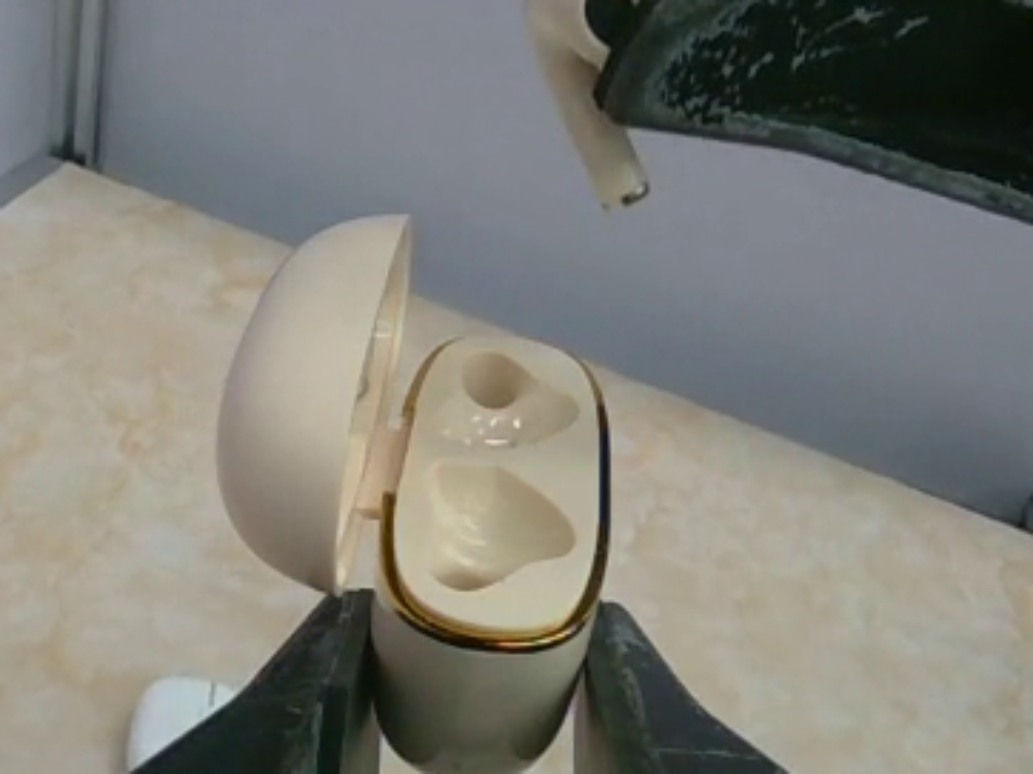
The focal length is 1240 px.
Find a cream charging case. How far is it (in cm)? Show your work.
Location: (472, 461)
Endpoints: (306, 583), (593, 375)
Size in the image = sqrt((593 - 306)**2 + (583 - 375)**2) = 354 px
Real size ~ 3.8 cm
Distance = focal length * real size / size in the image = 1240 * 3.8 / 354 = 13.3 cm
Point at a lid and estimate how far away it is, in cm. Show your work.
Location: (321, 344)
Endpoints: (291, 574), (325, 233)
Size in the image = sqrt((325 - 291)**2 + (574 - 233)**2) = 343 px
Real size ~ 3.6 cm
Distance = focal length * real size / size in the image = 1240 * 3.6 / 343 = 13.0 cm
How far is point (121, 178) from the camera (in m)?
0.919
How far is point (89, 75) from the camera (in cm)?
86.6
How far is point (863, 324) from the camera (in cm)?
82.7
